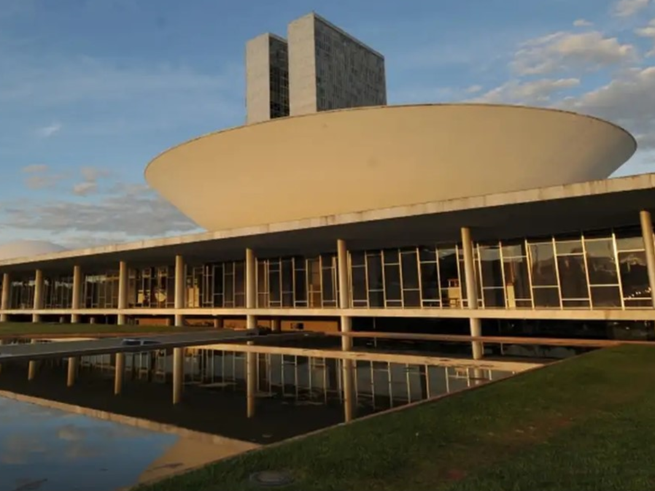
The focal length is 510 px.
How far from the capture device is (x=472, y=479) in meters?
4.75

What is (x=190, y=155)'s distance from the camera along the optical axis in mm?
31170

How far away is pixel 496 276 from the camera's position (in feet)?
84.9

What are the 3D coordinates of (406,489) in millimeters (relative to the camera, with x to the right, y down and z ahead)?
(707, 2184, 4609)

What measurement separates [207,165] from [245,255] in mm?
6705

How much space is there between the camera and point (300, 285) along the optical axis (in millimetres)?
32838

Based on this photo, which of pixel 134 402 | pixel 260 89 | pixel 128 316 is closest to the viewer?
pixel 134 402

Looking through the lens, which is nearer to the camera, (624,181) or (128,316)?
(624,181)

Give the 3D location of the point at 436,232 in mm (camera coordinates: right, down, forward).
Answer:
(5252, -609, 24839)

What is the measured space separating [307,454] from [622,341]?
18.4 m

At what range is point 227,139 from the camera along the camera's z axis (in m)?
29.0

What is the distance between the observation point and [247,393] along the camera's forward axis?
35.4ft

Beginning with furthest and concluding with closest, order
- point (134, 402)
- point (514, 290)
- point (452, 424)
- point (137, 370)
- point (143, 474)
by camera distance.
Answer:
point (514, 290) → point (137, 370) → point (134, 402) → point (452, 424) → point (143, 474)

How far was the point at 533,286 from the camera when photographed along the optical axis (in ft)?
81.2

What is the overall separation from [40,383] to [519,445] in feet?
35.7

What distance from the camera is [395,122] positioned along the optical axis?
2603 centimetres

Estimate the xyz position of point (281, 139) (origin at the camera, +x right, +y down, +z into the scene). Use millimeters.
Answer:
(-2516, -5803, 27828)

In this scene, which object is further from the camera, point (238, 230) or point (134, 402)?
point (238, 230)

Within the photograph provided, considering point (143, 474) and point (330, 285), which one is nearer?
point (143, 474)

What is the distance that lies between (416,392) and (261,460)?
19.2 ft

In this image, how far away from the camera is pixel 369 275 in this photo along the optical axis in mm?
30384

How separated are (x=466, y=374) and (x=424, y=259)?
15570mm

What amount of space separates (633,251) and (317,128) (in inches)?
622
